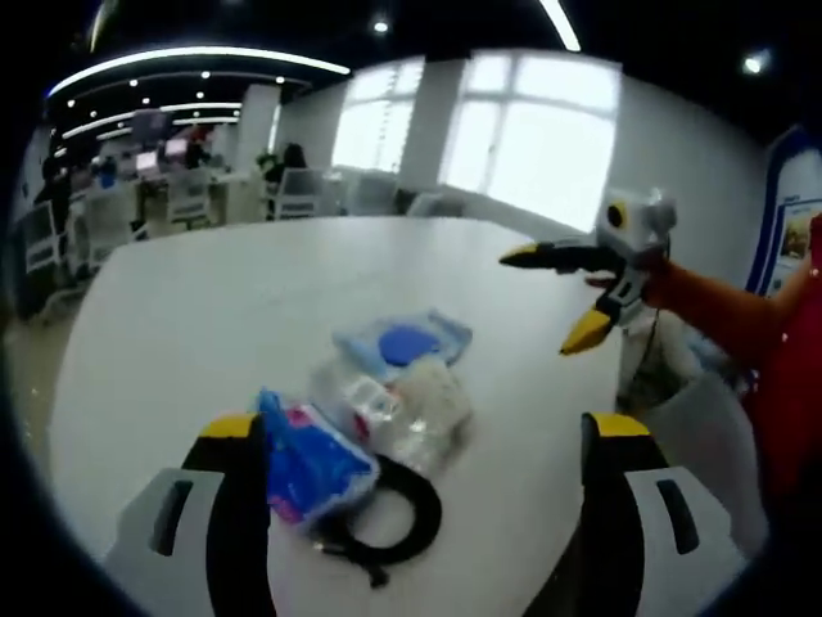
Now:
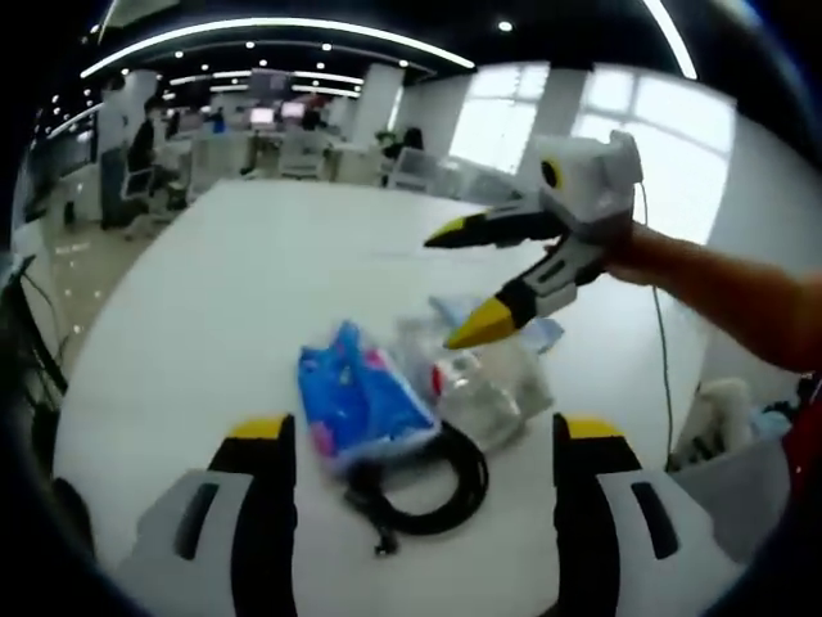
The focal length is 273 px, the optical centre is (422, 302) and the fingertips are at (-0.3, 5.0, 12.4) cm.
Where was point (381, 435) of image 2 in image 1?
[331, 492]
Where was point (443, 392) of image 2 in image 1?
[371, 432]
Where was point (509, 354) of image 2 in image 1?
[423, 376]
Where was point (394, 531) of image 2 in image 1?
[380, 566]
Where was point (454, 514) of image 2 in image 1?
[422, 538]
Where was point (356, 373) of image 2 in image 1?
[287, 439]
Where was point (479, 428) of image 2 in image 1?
[414, 455]
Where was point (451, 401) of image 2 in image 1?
[381, 438]
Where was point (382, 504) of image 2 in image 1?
[357, 546]
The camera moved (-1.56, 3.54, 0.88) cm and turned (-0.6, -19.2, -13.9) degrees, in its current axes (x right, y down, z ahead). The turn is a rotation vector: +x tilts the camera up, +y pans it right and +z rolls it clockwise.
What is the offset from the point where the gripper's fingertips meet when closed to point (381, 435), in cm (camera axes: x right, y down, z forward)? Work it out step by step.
Same point in image 1: (331, 492)
Lens distortion: too large to triangulate
Estimated depth ~ 16.5 cm
Right of the camera ~ -2.7 cm
Down from the camera ~ 8.8 cm
From the fingertips = (right, down, depth) - fingertips = (-2.7, 8.8, 16.5) - (-0.3, 5.0, 12.4) = (-2.4, 3.8, 4.1) cm
If I closed now, would that point be between the fingertips? no
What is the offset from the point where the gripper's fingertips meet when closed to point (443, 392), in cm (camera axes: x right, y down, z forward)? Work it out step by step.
Same point in image 1: (371, 432)
Lens distortion: too large to triangulate
Estimated depth ~ 23.6 cm
Right of the camera ~ 2.0 cm
Down from the camera ~ 8.1 cm
From the fingertips = (right, down, depth) - fingertips = (2.0, 8.1, 23.6) - (-0.3, 5.0, 12.4) = (2.3, 3.1, 11.2) cm
If I closed now, would that point be between the fingertips? no
